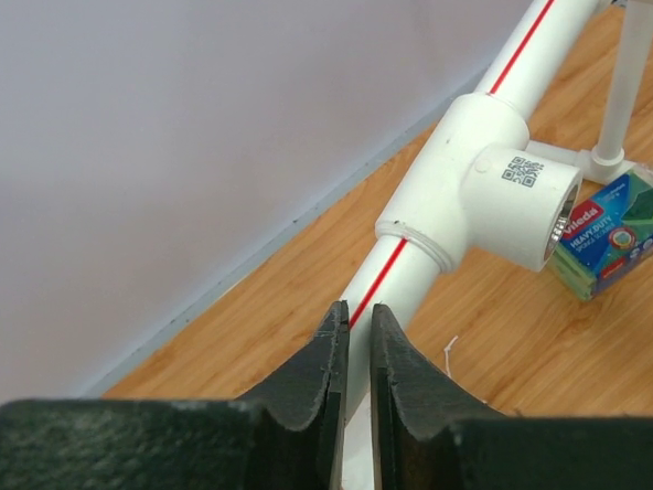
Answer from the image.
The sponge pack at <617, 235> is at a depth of 45.5 centimeters.
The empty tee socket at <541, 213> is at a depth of 14.5 centimeters.
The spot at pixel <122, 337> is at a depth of 66.6 centimeters.
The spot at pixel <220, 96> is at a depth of 52.9 centimeters.
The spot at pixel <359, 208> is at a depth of 66.7 centimeters.
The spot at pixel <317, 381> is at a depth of 8.7 centimeters.
